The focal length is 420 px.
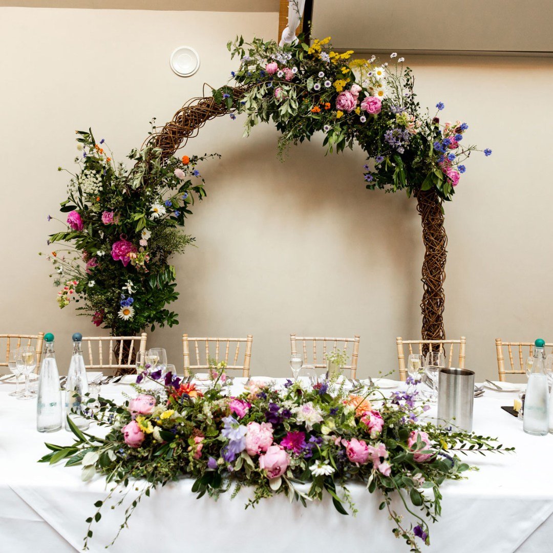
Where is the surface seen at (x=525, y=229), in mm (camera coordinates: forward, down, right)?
(3016, -334, 1773)

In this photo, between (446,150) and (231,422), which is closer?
(231,422)

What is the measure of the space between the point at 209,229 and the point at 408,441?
229 cm

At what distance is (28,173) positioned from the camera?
295cm

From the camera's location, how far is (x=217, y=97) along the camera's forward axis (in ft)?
8.19

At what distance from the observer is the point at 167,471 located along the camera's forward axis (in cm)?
92

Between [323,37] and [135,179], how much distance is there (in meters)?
1.51

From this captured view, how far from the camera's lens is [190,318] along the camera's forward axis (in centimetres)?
297

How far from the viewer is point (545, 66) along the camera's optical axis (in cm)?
298

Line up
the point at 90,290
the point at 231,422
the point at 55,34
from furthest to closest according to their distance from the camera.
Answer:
1. the point at 55,34
2. the point at 90,290
3. the point at 231,422

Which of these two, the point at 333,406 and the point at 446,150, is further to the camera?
the point at 446,150

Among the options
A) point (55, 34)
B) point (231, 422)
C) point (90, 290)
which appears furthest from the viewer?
point (55, 34)

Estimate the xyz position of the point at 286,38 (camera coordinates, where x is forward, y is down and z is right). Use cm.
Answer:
(257, -145, 6)

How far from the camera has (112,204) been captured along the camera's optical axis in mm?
2379

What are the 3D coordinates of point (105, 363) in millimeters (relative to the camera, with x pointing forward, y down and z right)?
(2990, 617, -1211)

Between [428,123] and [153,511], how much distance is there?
2625 mm

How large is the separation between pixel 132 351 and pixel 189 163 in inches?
48.0

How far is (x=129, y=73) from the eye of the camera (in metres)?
2.95

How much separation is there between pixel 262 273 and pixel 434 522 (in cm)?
219

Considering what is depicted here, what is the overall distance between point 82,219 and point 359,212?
1.80 meters

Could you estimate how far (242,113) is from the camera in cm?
293

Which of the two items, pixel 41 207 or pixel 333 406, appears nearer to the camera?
pixel 333 406

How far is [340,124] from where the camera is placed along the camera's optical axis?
250 centimetres
